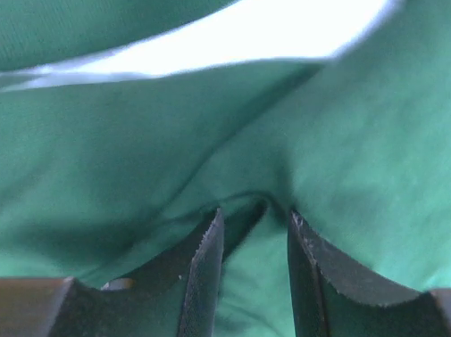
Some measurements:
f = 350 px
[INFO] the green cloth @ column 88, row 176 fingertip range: 6.7 centimetres
